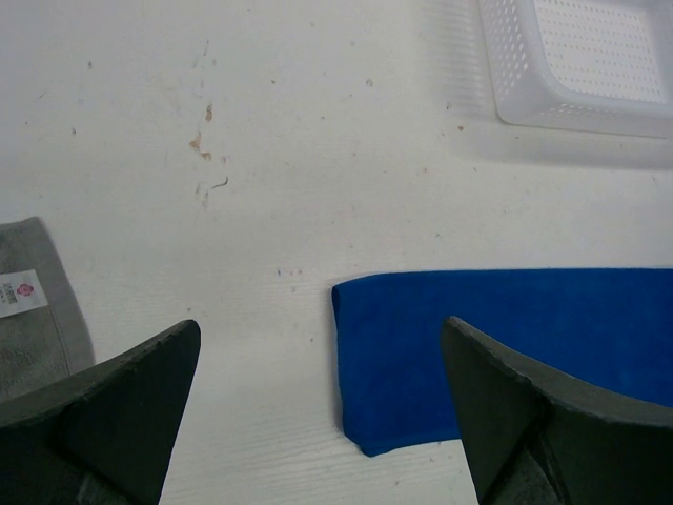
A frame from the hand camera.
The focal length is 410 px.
### I need to center on the blue towel at pixel <596, 323>. Shift left or right?
right

### I need to center on the small white tag at pixel <22, 294>. Shift left or right?
left

### How far forward is the blue towel at pixel <596, 323>, measured from the fingertips along where the gripper points?
about 14.8 cm

